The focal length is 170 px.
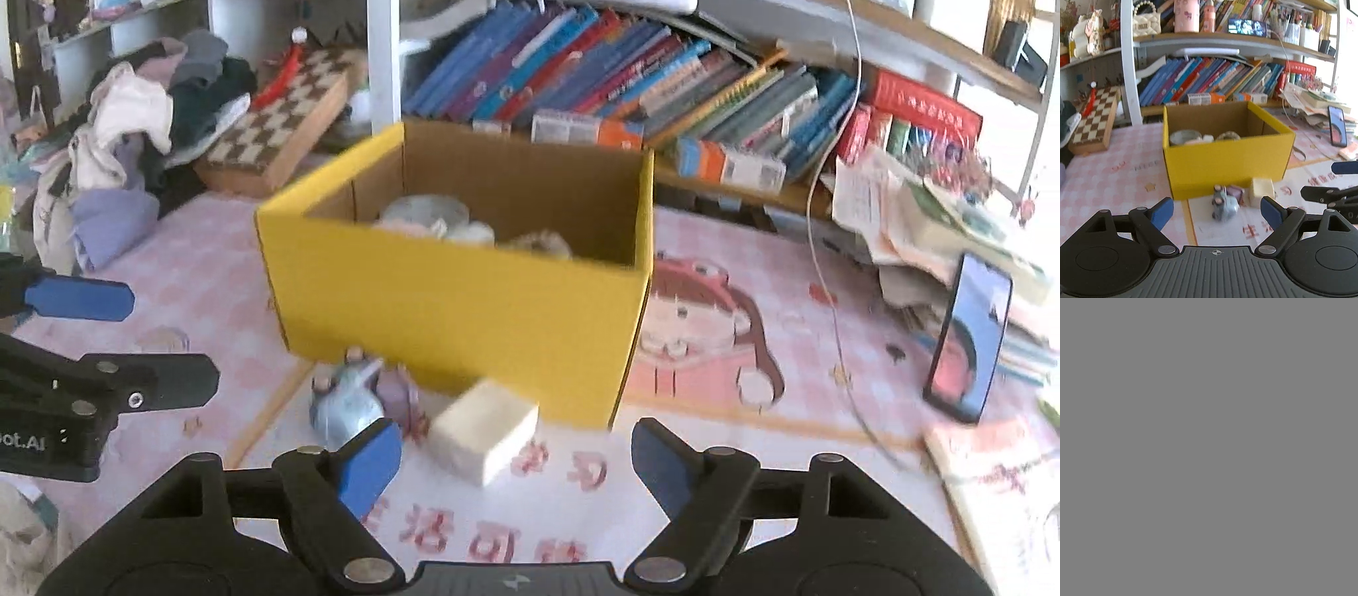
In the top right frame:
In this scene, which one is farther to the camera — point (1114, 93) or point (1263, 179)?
point (1114, 93)

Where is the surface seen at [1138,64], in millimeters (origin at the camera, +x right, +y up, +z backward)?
(-350, 419, -722)

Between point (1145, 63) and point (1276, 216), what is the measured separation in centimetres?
86.7

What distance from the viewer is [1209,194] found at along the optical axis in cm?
32.0

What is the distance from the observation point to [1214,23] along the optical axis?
1.634ft

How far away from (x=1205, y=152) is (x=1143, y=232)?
20.2 cm

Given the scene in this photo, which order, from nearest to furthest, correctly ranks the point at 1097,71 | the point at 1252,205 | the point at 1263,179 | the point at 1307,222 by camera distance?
the point at 1307,222
the point at 1252,205
the point at 1263,179
the point at 1097,71

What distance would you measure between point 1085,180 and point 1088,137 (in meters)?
0.153

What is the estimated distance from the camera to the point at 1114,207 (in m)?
0.290

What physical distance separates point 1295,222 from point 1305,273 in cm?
3.6

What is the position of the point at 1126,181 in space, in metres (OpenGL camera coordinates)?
(-0.188, -0.072, -0.354)

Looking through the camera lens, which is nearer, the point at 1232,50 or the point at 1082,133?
the point at 1082,133

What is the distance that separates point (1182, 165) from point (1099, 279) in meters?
0.235

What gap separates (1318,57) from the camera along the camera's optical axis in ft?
2.271

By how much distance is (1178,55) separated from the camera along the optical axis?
569 mm

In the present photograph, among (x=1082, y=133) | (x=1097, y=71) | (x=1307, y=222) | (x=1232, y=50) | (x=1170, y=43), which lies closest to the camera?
(x=1307, y=222)

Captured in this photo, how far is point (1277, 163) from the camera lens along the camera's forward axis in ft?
1.056

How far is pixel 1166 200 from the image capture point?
0.402ft

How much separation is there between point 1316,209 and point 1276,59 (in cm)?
77.3

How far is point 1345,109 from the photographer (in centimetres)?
53.3

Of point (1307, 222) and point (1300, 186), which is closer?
point (1307, 222)

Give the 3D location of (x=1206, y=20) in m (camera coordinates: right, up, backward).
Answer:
(-0.015, 0.460, -0.484)

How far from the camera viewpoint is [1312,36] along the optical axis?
0.531 metres
